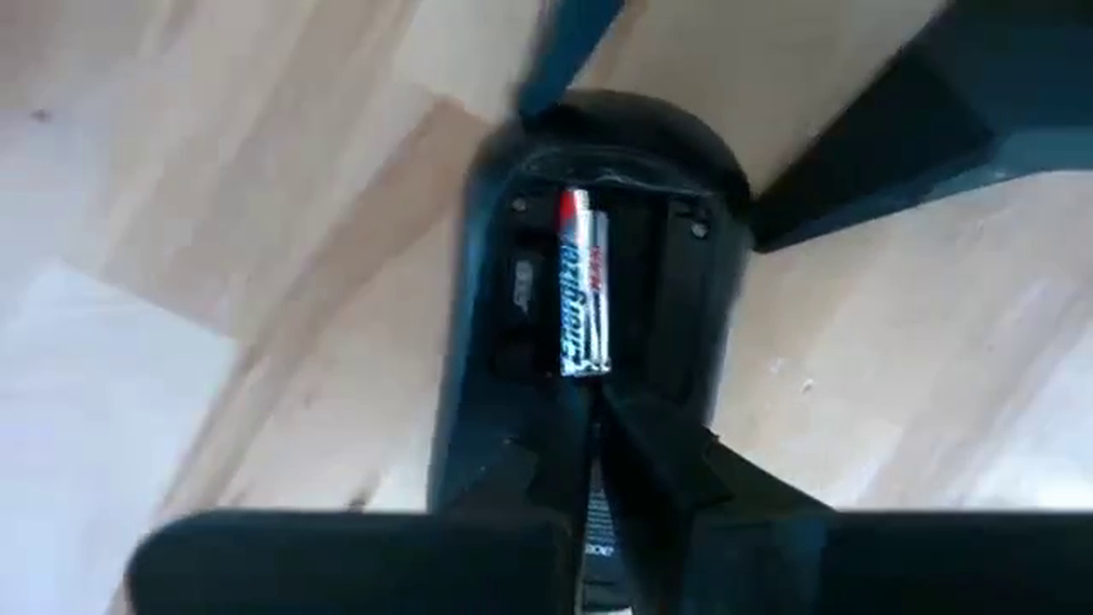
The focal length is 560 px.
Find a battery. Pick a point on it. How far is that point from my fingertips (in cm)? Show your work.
Where the fingertips would meet: at (598, 404), depth ≈ 10.9 cm
Battery: at (583, 222), depth ≈ 10.3 cm
Ahead = object depth - fingertip depth = 10.3 - 10.9 = -0.6 cm
Right of the fingertips ≈ -0.3 cm
Down from the fingertips ≈ -3.4 cm
Straight-line distance = √(ahead² + right² + down²) = √((-0.6)² + (-0.3)² + (-3.4)²) = 3.5 cm
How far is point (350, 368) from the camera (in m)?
0.128
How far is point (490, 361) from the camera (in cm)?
10.8
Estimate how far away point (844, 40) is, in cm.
12.9
